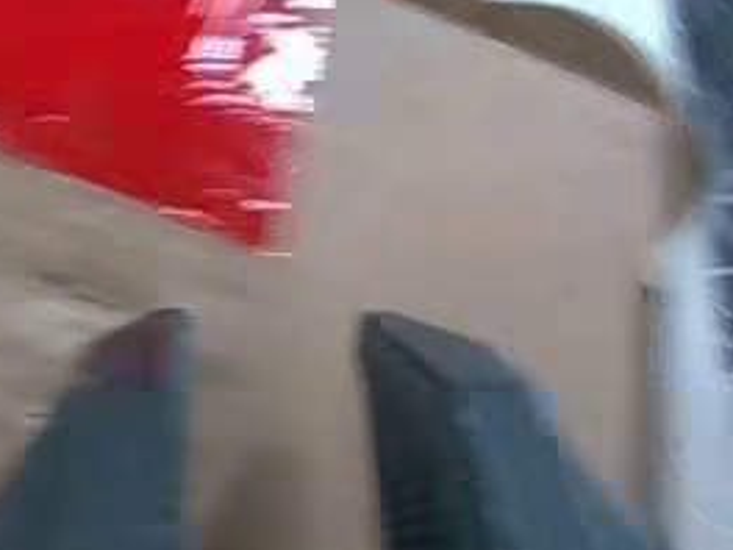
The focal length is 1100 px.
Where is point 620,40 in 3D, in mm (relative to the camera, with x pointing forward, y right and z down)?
(203, 44, -42)

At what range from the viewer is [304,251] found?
12.0cm

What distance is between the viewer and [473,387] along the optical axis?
0.081m

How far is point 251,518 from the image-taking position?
107 mm

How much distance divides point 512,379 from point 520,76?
7.4 cm

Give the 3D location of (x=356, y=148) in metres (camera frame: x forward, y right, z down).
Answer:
(0.128, -0.002, -0.015)

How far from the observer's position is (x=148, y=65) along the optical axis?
4.66 inches

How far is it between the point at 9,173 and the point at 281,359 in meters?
0.034

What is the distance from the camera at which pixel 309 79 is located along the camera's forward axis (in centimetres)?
12.8

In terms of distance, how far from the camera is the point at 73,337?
103 millimetres

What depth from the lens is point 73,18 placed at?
0.381 ft

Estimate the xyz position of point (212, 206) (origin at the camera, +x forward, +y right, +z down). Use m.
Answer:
(0.115, -0.016, -0.007)

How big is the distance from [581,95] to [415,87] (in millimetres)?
29

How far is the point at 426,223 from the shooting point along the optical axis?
130 millimetres

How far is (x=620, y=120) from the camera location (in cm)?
15.7
